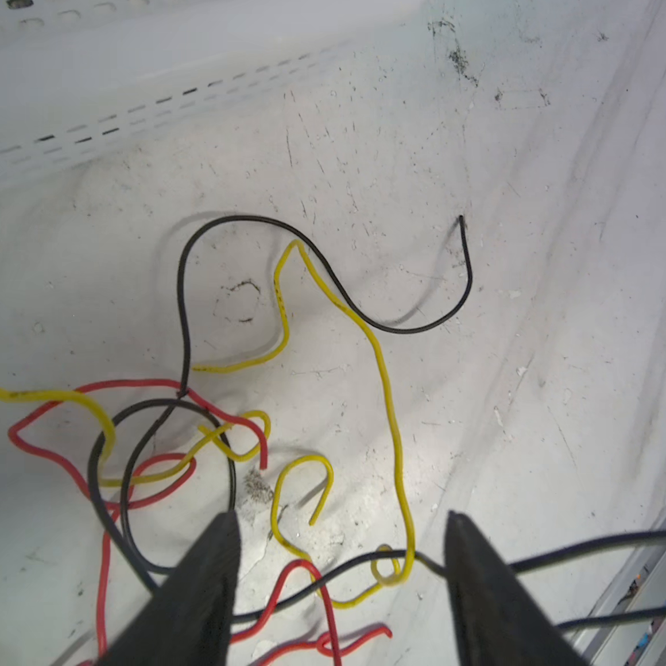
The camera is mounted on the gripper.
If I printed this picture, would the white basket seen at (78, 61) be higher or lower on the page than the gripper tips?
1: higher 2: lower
1
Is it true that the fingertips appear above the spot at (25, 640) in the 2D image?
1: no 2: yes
2
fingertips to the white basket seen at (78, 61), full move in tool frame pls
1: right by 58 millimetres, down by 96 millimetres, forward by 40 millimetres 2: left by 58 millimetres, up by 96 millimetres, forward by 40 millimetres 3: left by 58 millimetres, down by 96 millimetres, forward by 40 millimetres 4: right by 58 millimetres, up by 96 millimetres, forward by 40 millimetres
2
